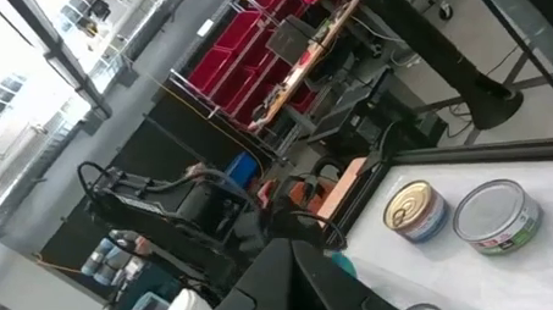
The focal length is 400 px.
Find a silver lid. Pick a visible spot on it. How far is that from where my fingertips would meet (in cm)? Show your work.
Where the fingertips would meet: at (293, 253), depth: about 10.9 cm
Silver lid: at (491, 206), depth: about 44.9 cm
Ahead = object depth - fingertip depth = 44.9 - 10.9 = 34.0 cm
Right of the fingertips: about 26.0 cm
Down from the fingertips: about 0.5 cm
Straight-line distance = sqrt(ahead^2 + right^2 + down^2) = sqrt(34.0^2 + 26.0^2 + 0.5^2) = 42.8 cm
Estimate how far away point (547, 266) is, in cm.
38.6
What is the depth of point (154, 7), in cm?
452.3
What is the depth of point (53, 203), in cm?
473.8
